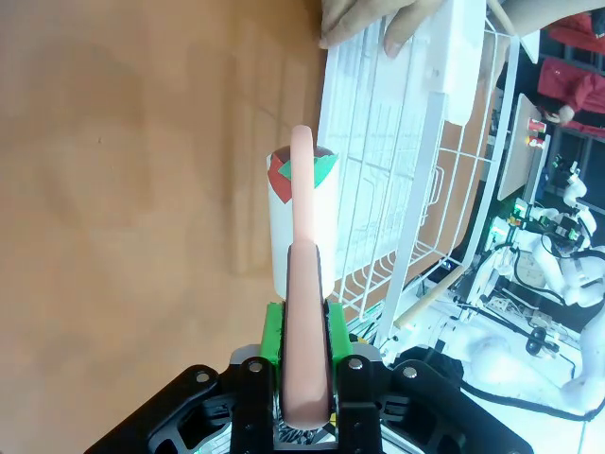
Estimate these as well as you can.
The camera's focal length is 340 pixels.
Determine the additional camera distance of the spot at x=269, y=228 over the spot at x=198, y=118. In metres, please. 0.108 meters
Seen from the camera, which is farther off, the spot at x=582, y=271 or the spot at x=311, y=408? The spot at x=582, y=271
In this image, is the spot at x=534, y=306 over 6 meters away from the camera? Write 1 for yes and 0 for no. 0
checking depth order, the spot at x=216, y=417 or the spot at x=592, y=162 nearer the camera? The spot at x=216, y=417
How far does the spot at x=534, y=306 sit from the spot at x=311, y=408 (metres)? 5.199 meters
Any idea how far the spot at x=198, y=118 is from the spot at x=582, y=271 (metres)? 1.088 meters
